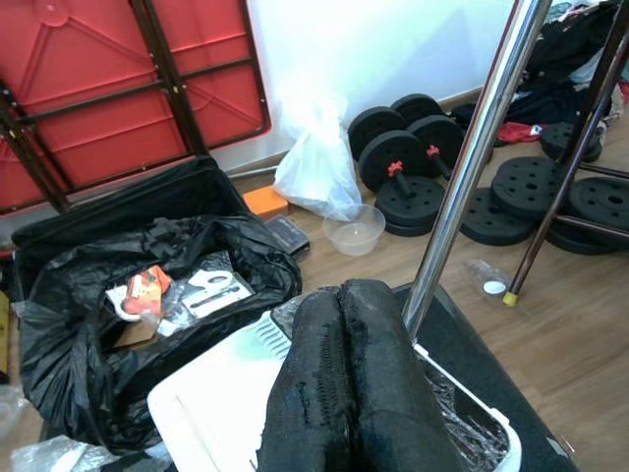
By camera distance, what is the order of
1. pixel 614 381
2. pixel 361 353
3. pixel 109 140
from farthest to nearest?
pixel 109 140
pixel 614 381
pixel 361 353

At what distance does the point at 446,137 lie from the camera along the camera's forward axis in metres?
1.19

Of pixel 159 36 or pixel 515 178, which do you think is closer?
pixel 159 36

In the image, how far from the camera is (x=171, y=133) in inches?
43.92

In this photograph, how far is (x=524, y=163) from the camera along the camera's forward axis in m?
1.19

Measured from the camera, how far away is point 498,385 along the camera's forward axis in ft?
2.62

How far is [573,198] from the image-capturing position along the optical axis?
3.324 feet

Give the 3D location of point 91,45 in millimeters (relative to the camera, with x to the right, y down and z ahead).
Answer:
(-525, -439, 922)

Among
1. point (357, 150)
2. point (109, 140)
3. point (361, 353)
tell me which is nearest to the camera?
point (361, 353)

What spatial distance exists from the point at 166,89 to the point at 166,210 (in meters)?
0.32

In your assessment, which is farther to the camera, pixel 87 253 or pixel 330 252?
pixel 330 252

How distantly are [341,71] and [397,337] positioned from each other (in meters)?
1.33

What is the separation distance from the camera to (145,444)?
2.257ft

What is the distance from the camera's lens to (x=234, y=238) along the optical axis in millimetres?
855

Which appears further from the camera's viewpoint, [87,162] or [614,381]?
[87,162]

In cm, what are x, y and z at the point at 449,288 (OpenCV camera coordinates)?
(31.8, 12.9, 97.1)

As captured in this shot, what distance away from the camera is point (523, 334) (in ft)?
2.87

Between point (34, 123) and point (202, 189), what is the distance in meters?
0.45

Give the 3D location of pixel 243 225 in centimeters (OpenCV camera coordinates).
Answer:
(-15.9, -2.0, 84.6)

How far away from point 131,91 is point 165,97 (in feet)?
0.27

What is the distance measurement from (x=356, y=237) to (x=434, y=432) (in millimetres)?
1071

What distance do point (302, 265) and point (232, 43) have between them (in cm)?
61.0

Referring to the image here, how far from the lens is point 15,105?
92.9 centimetres
